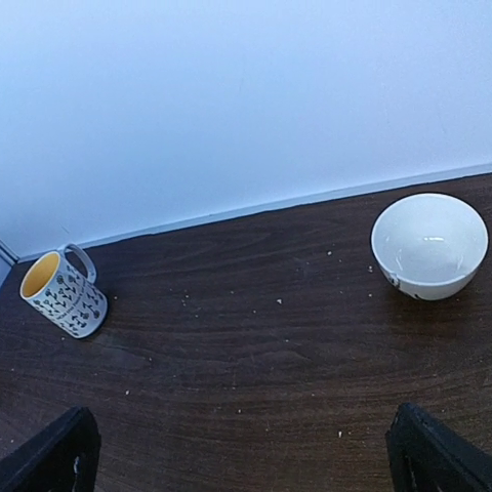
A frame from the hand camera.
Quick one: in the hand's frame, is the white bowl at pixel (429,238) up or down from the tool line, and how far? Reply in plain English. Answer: You'd move 4.6 centimetres down.
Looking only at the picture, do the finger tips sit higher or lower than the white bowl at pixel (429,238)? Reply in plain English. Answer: The finger tips are lower in the picture.
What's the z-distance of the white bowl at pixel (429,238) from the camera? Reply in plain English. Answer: Roughly 34.8 centimetres from the viewpoint.
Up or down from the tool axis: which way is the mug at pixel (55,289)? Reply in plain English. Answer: Move the gripper down.
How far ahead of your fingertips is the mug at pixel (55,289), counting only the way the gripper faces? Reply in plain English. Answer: About 30.9 centimetres along the axis.
